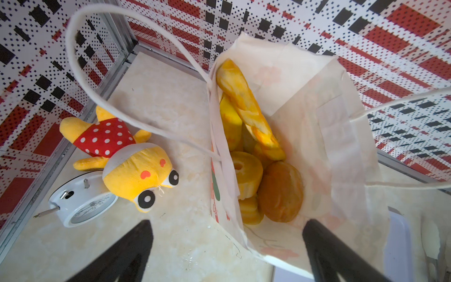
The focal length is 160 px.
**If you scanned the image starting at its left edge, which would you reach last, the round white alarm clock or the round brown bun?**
the round brown bun

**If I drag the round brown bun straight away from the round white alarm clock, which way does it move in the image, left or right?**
right

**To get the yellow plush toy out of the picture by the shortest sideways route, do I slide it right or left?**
left

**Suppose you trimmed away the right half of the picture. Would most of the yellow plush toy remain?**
yes

